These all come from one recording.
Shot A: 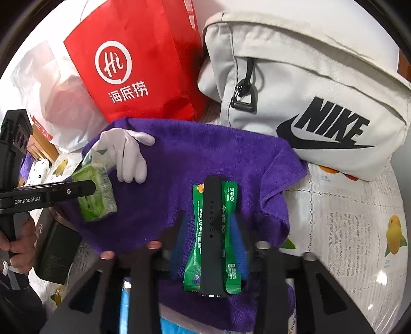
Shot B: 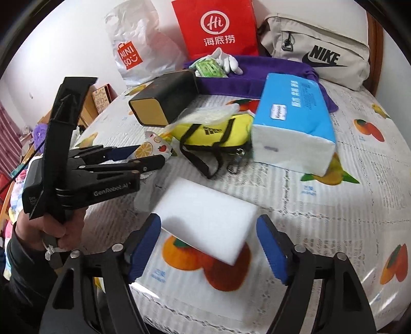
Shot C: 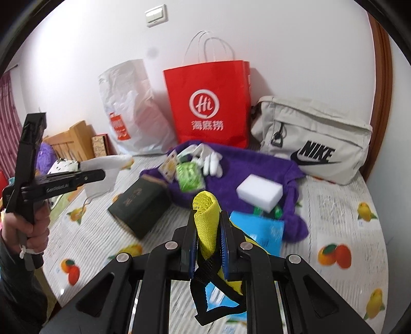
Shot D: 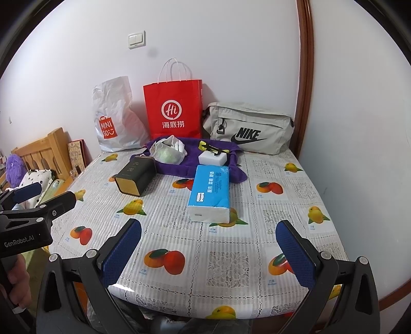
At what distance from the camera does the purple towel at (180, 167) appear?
48.0 cm
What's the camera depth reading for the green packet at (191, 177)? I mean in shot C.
35.1 cm
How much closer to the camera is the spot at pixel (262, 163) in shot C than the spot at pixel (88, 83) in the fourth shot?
17.9 cm
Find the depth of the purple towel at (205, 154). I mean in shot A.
22.1 cm
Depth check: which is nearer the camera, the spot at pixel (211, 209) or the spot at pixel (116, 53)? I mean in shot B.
the spot at pixel (211, 209)
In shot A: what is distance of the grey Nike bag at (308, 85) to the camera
11.8 cm
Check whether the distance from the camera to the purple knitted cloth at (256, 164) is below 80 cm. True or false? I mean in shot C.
true
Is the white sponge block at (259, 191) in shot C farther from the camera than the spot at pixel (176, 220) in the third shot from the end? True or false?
true
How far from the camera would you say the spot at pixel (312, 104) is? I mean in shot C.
32.0 cm
